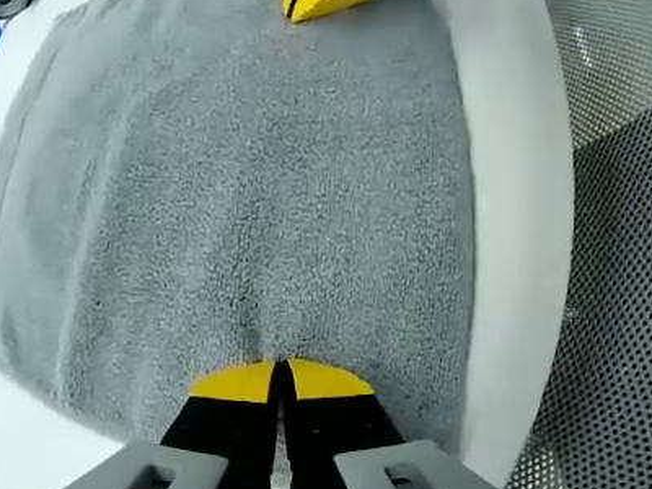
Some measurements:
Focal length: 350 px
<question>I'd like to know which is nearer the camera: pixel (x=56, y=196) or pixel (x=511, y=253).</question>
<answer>pixel (x=511, y=253)</answer>
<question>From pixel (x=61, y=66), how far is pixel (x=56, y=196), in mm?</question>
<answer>146</answer>
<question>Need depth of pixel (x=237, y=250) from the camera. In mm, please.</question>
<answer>135</answer>
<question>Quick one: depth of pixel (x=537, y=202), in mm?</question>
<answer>123</answer>
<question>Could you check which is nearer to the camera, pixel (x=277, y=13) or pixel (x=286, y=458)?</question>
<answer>pixel (x=286, y=458)</answer>
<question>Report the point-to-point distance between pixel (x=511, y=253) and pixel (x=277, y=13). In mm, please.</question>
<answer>173</answer>
